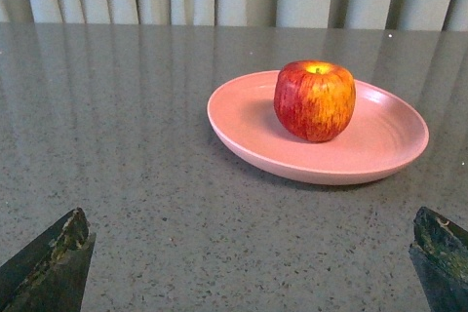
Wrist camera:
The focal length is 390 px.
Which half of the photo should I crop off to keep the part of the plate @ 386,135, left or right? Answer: Left
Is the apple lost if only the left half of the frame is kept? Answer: Yes
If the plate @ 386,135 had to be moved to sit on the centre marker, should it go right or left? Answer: Left
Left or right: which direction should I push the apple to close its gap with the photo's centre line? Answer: Left
